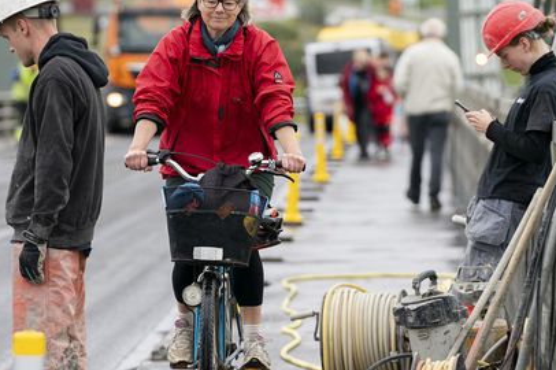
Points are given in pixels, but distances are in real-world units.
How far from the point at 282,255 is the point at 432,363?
12.9 meters

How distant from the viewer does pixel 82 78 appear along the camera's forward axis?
403 inches

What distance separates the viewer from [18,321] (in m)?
10.2

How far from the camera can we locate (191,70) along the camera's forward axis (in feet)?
39.0

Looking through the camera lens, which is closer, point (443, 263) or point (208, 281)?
point (208, 281)

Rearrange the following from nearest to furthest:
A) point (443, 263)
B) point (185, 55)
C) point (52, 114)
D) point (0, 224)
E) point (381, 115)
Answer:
1. point (52, 114)
2. point (185, 55)
3. point (443, 263)
4. point (0, 224)
5. point (381, 115)

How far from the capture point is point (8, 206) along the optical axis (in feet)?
33.9

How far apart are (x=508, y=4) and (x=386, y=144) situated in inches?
1415

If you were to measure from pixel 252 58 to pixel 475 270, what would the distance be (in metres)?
1.51

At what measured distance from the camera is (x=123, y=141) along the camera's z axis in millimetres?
60140

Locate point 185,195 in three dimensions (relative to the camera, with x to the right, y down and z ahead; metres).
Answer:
(-0.38, 0.04, 11.13)

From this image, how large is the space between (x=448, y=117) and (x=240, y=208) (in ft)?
64.7

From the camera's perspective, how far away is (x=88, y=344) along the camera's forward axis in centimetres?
1671

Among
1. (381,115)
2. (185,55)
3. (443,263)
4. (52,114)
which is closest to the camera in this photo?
(52,114)

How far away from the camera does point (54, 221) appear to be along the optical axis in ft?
33.0

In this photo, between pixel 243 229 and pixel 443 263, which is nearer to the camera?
pixel 243 229

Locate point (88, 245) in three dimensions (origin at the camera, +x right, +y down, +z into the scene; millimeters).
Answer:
(-725, 233, 10432)

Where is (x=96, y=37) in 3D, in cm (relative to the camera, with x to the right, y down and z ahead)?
(-420, -340, 6316)

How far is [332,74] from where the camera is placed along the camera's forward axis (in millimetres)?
73325

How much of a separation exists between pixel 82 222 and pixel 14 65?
4824cm

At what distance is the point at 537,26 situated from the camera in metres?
12.1

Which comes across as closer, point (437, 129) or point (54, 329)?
point (54, 329)

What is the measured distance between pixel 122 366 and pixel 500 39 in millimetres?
4311
